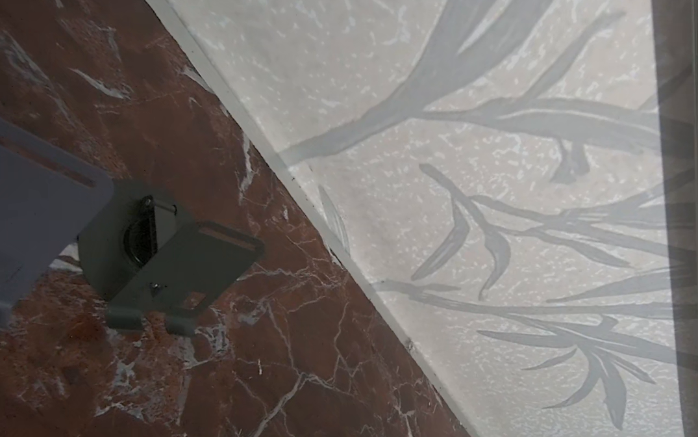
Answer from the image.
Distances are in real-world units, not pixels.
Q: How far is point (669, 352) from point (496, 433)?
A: 0.375 m
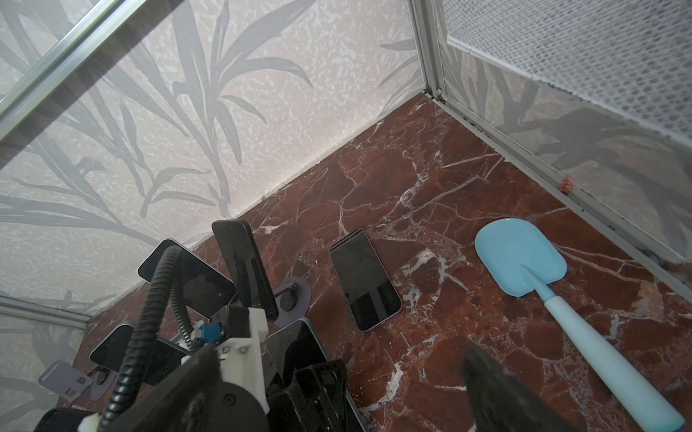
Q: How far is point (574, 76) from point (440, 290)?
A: 0.240 m
